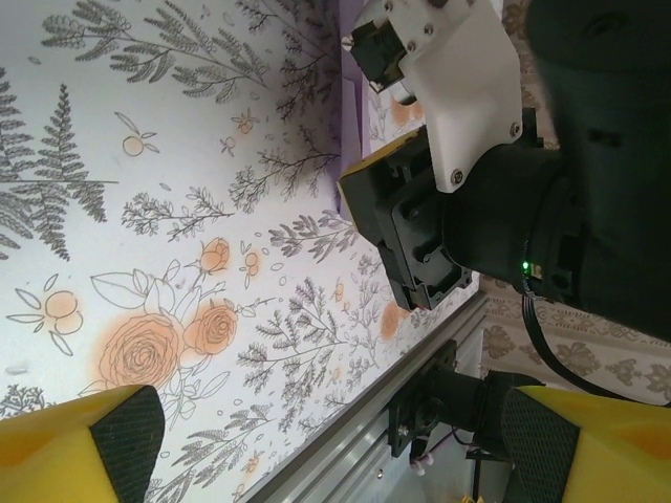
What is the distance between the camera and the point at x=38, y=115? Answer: about 13.6 cm
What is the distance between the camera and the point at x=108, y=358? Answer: about 16.7 cm
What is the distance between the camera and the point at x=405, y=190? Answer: about 16.3 cm
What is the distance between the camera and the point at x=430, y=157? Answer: about 18.1 cm
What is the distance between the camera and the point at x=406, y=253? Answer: about 16.7 cm
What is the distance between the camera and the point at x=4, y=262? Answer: about 13.3 cm
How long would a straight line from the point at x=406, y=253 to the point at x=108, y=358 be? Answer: about 13.0 cm
